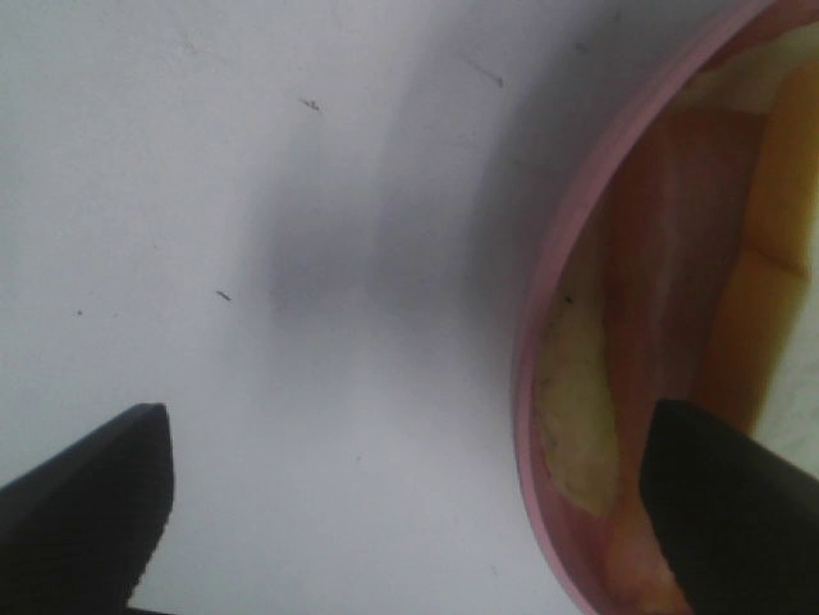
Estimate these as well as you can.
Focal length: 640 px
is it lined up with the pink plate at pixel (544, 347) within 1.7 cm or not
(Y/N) N
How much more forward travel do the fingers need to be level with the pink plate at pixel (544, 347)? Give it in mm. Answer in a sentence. Depth-wise, along the approach, the pink plate at pixel (544, 347) lies in front of the fingers by 45 mm.
